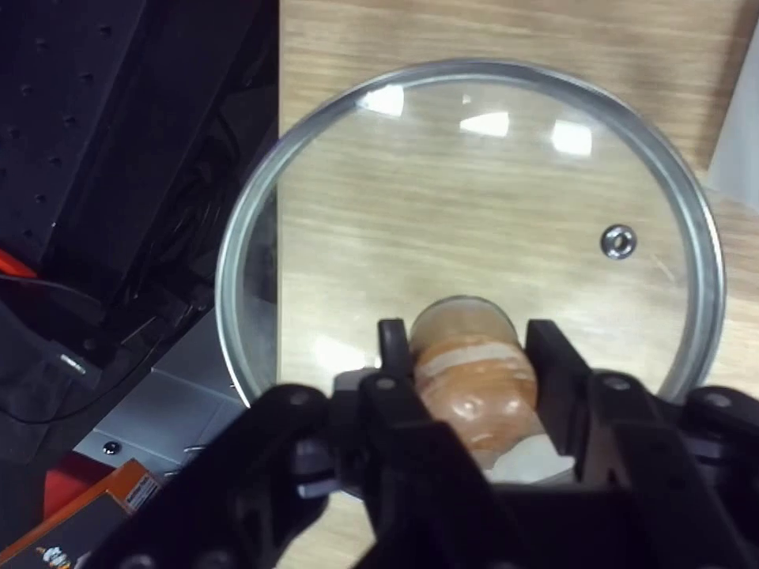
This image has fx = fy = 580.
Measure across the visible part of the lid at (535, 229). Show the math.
Actual span ≈ 17.6 cm
Endpoints: (227, 232), (715, 228)
Span in the image = √((715 − 227)² + (232 − 228)²) = 488 px
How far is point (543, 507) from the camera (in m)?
0.092
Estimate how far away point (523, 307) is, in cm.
27.7
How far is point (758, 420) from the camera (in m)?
0.113
